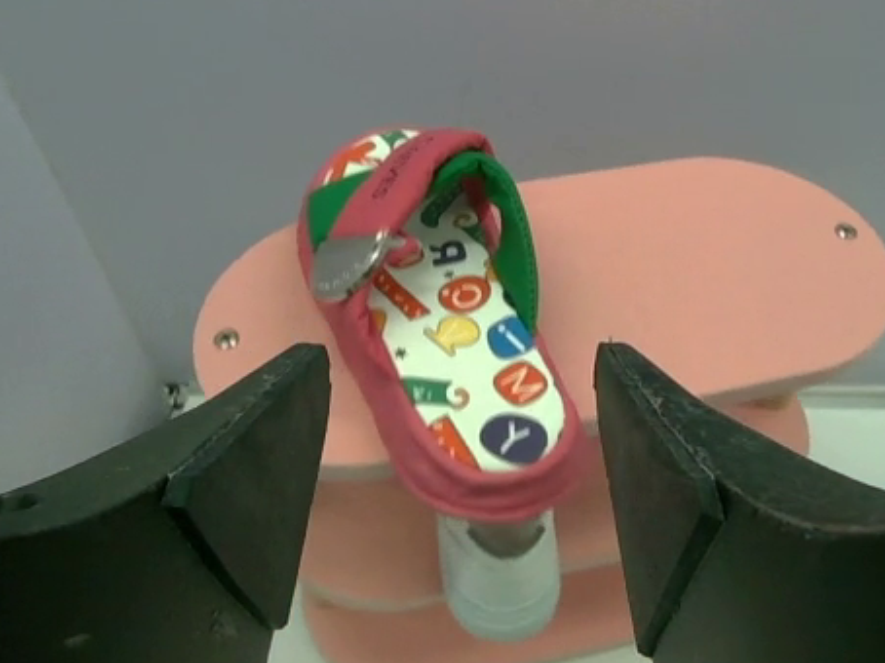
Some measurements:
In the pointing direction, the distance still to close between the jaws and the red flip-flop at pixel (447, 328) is 0.119 metres.
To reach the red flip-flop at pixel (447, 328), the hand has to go left.
